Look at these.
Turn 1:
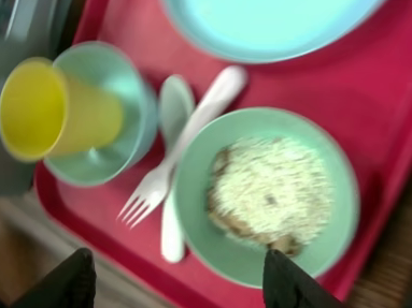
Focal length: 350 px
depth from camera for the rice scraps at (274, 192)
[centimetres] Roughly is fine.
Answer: The rice scraps at (274, 192) sit about 26 centimetres away.
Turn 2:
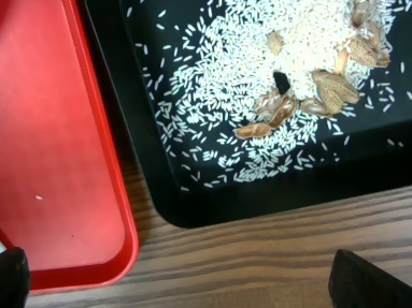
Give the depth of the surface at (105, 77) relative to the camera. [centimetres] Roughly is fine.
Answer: 26 centimetres from the camera.
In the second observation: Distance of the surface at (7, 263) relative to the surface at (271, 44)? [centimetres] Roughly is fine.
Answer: Roughly 21 centimetres.
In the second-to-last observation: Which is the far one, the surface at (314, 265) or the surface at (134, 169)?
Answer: My answer is the surface at (134, 169).
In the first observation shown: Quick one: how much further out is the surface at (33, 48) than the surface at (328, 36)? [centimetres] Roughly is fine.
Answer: Roughly 7 centimetres.
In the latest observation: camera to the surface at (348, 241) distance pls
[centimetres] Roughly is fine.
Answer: Somewhere near 29 centimetres.
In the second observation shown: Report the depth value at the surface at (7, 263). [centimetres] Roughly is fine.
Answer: Maybe 8 centimetres.
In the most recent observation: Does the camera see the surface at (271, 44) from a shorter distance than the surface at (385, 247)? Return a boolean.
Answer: True
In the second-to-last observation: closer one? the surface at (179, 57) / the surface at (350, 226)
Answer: That's the surface at (350, 226).
